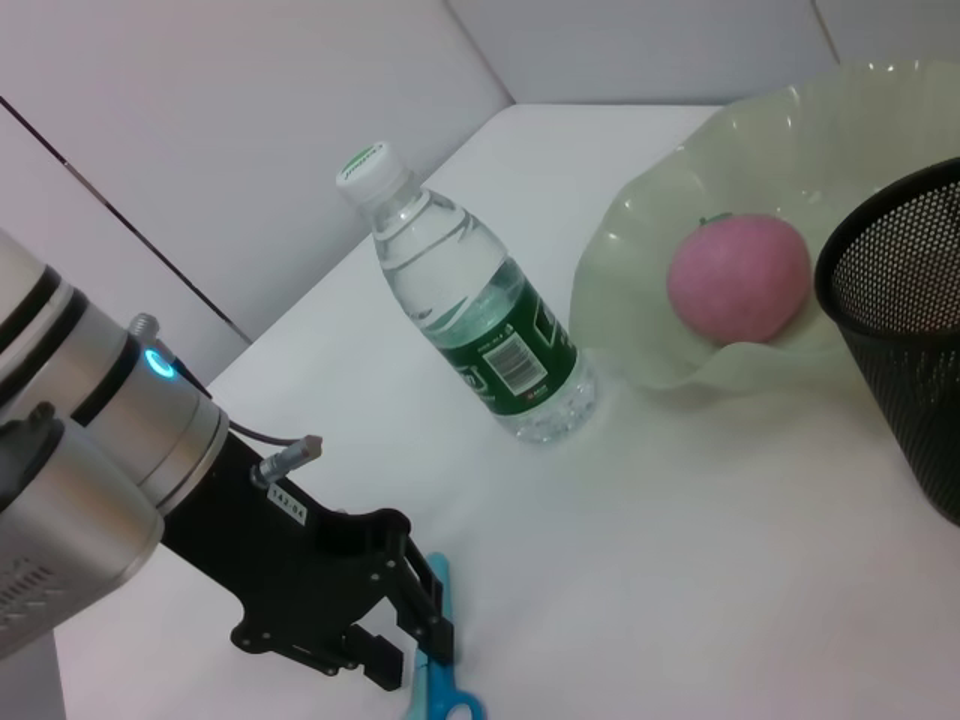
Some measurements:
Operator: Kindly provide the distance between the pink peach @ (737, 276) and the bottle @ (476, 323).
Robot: Around 12.4 centimetres.
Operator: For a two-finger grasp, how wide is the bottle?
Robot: About 5.8 centimetres, judging by the image.
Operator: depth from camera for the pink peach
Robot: 41.8 centimetres, roughly.
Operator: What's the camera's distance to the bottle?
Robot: Roughly 44.2 centimetres.
